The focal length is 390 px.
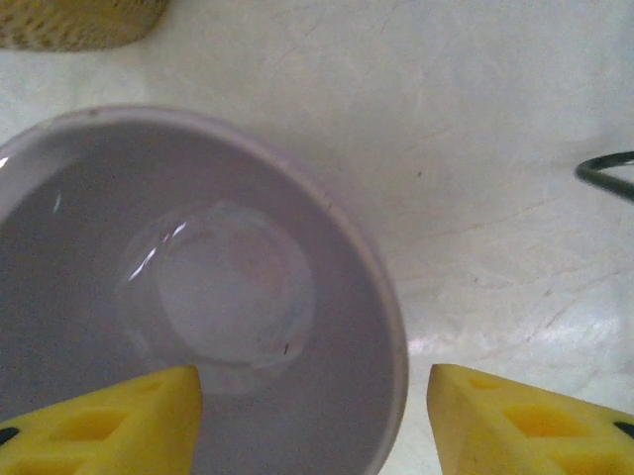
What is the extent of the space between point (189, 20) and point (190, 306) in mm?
104

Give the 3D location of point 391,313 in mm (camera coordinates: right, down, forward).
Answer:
(16, 15, 78)

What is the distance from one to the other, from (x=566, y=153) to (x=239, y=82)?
110 mm

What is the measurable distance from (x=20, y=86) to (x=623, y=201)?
0.215 m

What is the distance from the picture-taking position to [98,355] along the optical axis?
0.453 feet

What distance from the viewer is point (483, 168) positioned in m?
0.128

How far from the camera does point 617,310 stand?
13.3cm

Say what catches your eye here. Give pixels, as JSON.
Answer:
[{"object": "clear greyish cup", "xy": [199, 298]}]

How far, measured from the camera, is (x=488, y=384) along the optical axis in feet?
0.256

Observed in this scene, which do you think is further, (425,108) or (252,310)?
(252,310)

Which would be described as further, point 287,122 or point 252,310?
point 252,310

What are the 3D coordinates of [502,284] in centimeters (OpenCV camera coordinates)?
(6.8, 1.6, 13.7)

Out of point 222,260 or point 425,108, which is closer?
point 425,108

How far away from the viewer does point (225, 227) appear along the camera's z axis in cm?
14.6

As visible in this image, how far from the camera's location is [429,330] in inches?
5.70

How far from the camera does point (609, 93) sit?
0.117 meters

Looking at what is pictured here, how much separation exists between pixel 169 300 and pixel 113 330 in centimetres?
2.3

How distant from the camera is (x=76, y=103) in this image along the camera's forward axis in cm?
14.2
